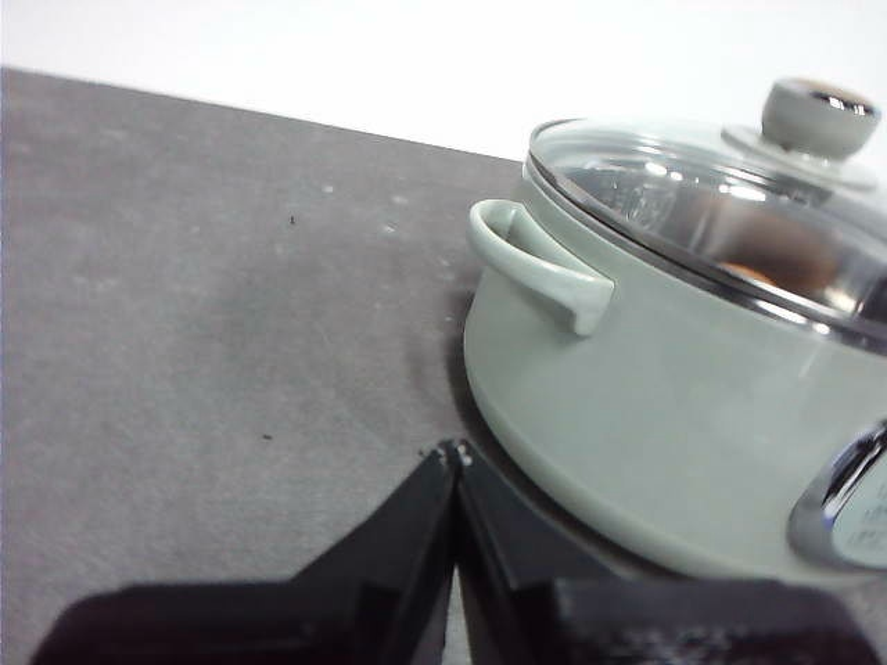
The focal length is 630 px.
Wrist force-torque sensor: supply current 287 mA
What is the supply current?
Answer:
The supply current is 287 mA.
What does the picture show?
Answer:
A robot gripper points at a grey surface beside a pale green pot with a glass lid.
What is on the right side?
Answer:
A pale green electric cooking pot
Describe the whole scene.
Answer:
A pale green pot with a clear lid and a side handle sits on a grey surface, with something brownish visible through the lid. Dark gripper fingers reach in from the bottom edge. The rest of the surface is mostly bare, and the background is bright white.
Tell me how far into the scene the steamer located at <665, 403> sits, measured from the camera. In m, please. Roughly is fine. Reply in plain English.
Answer:
The distance from the camera to the steamer located at <665, 403> comes out to 0.23 m.
Quick one: is the steamer located at <665, 403> leftward of the tool tip?
Answer:
No
